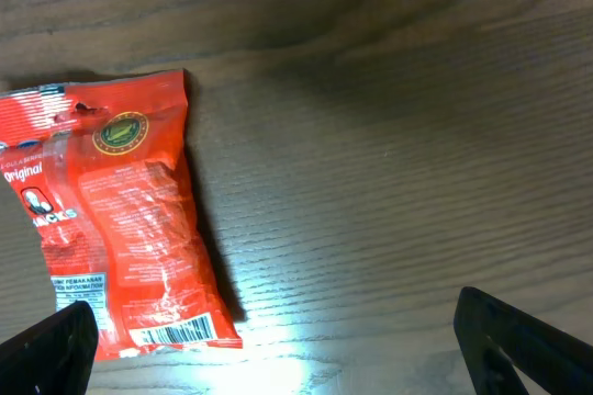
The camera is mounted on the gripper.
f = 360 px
> sideways + vertical offset from gripper axis to the red stick packet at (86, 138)
A rough figure will do. Reply in plain English.
93 millimeters left and 22 millimeters up to line up with the red stick packet.
> Under 200 millimeters from my fingertips to the printed barcode? Return a boolean.
True
> How much further along its pointing direction must the tool tip go to reach the level of the red stick packet? A rough figure will do. Tell me briefly.
Approx. 105 millimeters.
